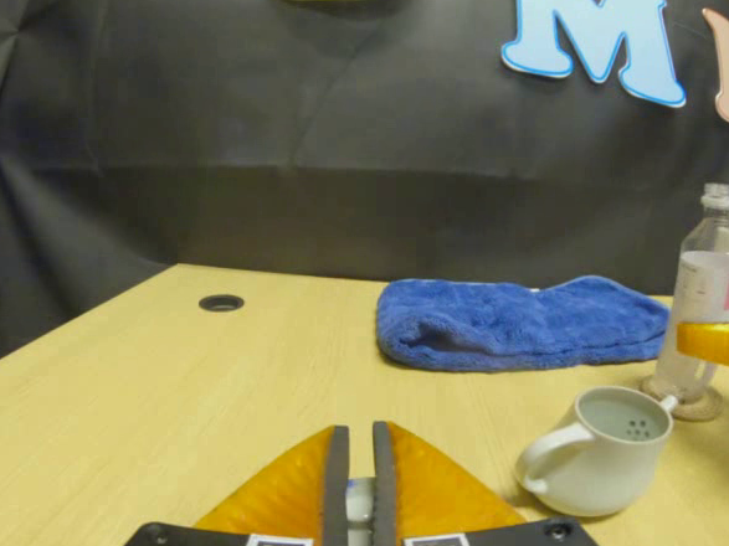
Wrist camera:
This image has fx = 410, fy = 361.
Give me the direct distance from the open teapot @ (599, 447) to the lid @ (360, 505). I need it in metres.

They're about 0.147 metres apart.

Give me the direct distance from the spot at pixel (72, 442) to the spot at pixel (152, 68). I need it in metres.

They're about 0.592 metres apart.

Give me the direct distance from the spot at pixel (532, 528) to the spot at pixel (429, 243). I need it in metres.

They're about 0.559 metres apart.

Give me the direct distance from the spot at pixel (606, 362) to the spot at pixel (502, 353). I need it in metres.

They're about 0.133 metres apart.

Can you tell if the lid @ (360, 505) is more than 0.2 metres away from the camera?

no

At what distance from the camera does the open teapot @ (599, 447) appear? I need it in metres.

About 0.163 metres from the camera.

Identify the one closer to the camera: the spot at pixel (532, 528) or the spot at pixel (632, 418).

The spot at pixel (532, 528) is the nearer one.

